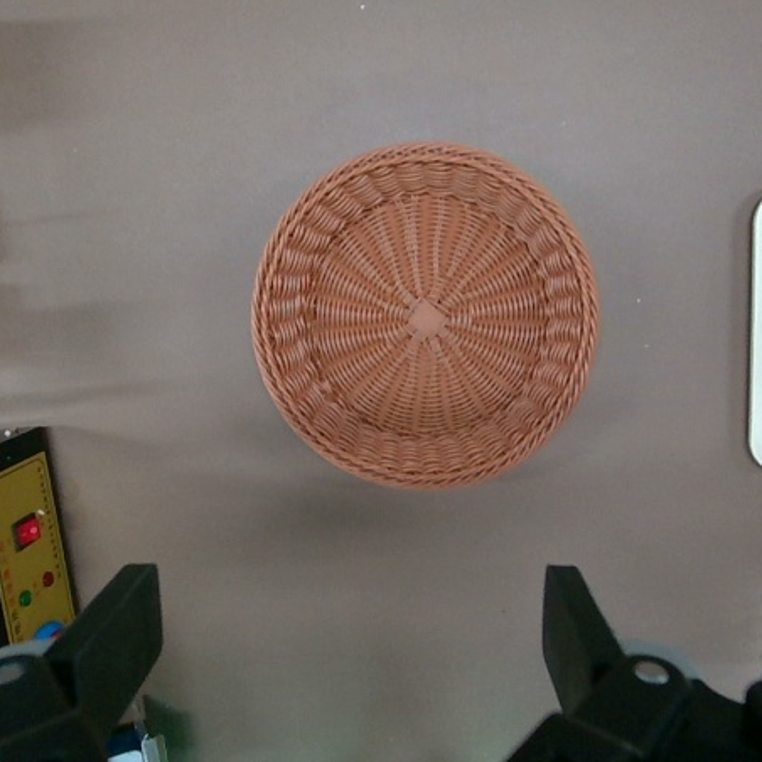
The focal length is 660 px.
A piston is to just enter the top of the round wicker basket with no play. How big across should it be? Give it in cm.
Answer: 27.6
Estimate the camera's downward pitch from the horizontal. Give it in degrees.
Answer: 79
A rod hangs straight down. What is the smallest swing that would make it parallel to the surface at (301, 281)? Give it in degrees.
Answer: 42
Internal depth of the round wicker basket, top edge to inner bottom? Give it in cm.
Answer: 4.6
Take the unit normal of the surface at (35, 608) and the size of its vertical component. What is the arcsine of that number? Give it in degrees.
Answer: 2
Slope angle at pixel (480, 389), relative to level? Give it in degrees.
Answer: 5
